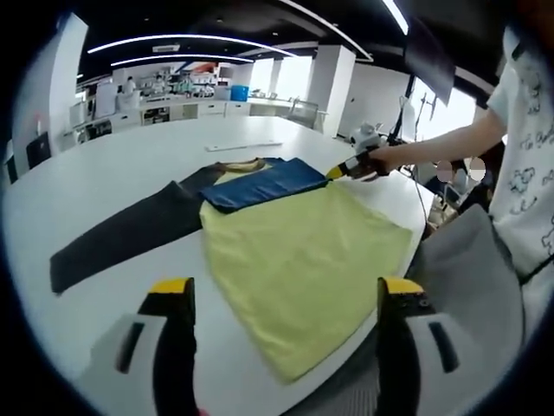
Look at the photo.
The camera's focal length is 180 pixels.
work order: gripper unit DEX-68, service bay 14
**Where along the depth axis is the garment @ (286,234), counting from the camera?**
Roughly 28.1 centimeters

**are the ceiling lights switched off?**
no, they're on

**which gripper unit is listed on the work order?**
the work order lists gripper unit DEX-68.

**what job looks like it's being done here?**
it looks like a long-sleeved top is being folded with hand-held grippers.

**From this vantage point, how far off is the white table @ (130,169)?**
Roughly 35.3 centimeters

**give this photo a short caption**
long-sleeved top spread on a white table

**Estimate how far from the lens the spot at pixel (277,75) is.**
Roughly 548.0 centimeters

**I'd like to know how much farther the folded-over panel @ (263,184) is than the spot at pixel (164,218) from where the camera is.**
Roughly 13.7 centimeters

